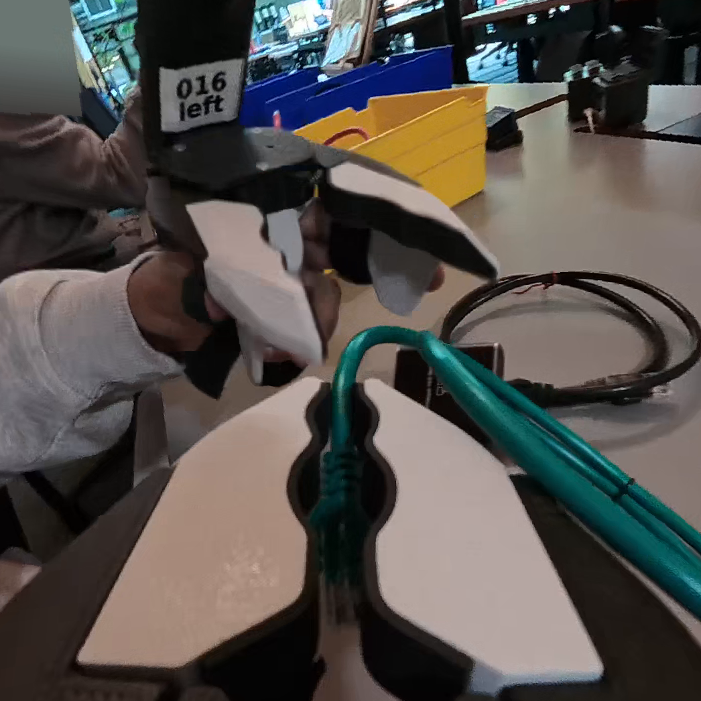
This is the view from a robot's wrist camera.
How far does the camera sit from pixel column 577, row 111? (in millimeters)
777

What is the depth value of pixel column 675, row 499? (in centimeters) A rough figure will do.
23

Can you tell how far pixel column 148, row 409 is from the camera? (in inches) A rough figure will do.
17

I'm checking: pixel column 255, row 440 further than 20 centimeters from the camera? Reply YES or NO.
NO

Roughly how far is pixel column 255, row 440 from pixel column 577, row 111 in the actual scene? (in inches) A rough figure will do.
32

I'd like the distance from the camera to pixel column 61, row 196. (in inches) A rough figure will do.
41

